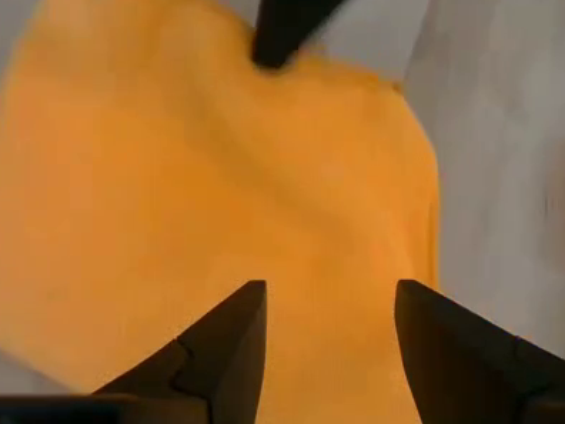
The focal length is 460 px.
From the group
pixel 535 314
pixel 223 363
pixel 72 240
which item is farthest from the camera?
pixel 535 314

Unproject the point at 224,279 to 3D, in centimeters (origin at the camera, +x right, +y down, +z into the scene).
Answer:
(-2.3, 2.7, 18.8)

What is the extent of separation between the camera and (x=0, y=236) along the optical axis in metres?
0.171

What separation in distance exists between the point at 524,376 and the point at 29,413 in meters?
0.059

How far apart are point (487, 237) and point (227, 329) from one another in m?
0.203

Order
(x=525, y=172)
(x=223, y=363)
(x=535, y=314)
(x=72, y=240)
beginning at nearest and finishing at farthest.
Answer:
(x=223, y=363), (x=72, y=240), (x=535, y=314), (x=525, y=172)

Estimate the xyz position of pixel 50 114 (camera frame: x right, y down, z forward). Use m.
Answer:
(-0.091, -0.038, 0.186)

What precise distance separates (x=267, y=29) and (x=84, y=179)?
0.297ft

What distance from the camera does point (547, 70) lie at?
304 mm

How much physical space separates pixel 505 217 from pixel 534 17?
162 mm

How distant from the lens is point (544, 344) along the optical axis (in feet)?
0.760

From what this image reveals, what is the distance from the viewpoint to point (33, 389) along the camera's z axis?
16.1 cm

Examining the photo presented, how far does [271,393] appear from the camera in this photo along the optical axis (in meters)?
0.178

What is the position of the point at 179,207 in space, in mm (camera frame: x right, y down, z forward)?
(-41, -2, 189)

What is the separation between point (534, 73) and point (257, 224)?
22.6cm

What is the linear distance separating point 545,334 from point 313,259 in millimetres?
137

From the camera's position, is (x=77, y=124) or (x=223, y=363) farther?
(x=77, y=124)

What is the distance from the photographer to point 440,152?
9.96 inches

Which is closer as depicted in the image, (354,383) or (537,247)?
(354,383)

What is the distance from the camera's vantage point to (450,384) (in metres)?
0.079

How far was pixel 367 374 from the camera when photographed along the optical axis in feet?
0.620

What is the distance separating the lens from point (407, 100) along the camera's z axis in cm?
25.8
